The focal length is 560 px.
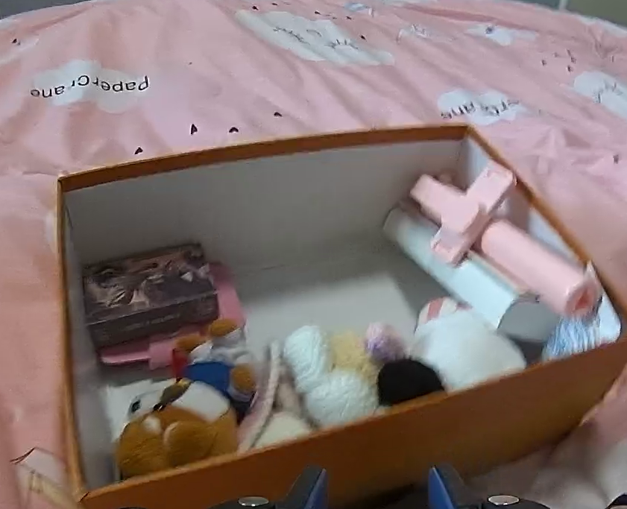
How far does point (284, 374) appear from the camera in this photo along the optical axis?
11.78 inches

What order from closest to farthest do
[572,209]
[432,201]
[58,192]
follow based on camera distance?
1. [58,192]
2. [432,201]
3. [572,209]

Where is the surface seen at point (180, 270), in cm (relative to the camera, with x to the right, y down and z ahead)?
(-8.9, 0.9, 36.9)

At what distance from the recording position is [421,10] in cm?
117.1

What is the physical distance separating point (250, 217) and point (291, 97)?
0.298 meters

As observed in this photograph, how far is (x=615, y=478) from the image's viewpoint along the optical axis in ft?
0.953

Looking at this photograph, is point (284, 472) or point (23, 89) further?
point (23, 89)

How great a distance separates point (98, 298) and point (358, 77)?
0.504 meters

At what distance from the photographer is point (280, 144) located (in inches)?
14.41

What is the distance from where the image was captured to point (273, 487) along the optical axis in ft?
0.737

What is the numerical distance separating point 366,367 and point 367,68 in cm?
57.0

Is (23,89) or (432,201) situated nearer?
(432,201)

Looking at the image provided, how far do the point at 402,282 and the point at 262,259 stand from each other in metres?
0.111

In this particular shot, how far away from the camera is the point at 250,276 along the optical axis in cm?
43.1

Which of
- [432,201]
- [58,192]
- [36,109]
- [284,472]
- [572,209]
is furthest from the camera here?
[36,109]

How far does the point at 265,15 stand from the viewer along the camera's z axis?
829 mm

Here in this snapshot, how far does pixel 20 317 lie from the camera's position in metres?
0.323

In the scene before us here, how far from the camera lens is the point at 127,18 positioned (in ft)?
2.568

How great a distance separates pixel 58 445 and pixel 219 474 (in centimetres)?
13.4

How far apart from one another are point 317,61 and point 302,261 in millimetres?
406

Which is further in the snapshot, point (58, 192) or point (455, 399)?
point (58, 192)

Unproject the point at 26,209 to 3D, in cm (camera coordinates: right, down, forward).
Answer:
(-22.0, -4.2, 38.8)

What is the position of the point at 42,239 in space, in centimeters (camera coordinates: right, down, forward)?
(-19.7, -1.7, 37.2)
